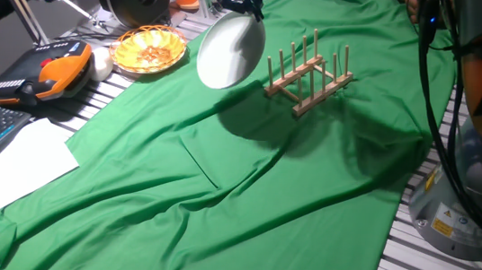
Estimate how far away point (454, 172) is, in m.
0.69
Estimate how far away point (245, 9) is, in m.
0.87
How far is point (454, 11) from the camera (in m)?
0.53
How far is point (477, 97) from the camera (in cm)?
51.5
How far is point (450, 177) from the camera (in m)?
0.69
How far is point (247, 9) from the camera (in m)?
0.87
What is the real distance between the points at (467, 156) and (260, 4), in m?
0.52
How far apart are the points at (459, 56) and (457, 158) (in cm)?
21.8
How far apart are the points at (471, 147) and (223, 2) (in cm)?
54.0
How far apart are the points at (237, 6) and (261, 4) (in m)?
0.06
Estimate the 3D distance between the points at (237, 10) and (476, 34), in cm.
50.9
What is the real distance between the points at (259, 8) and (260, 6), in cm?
0.5
